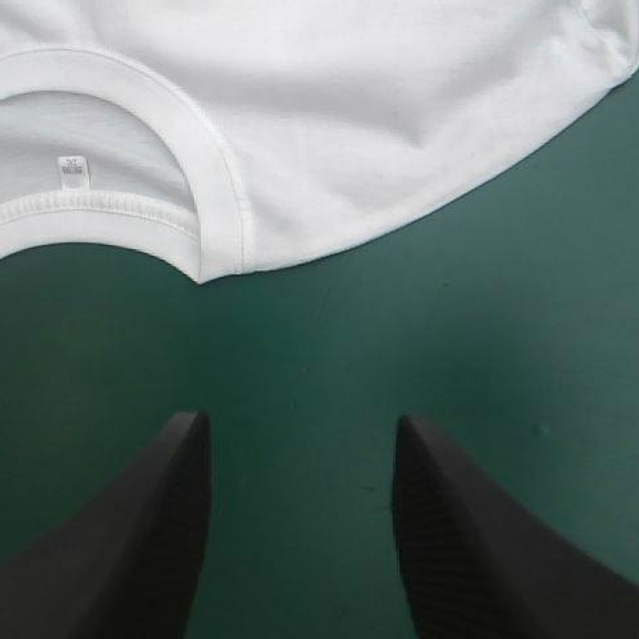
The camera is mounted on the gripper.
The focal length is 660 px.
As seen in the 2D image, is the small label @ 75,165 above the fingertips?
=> yes
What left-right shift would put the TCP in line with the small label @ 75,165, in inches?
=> left by 4 inches
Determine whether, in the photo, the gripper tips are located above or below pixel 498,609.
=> above
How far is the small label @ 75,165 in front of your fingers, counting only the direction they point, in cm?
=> roughly 23 centimeters
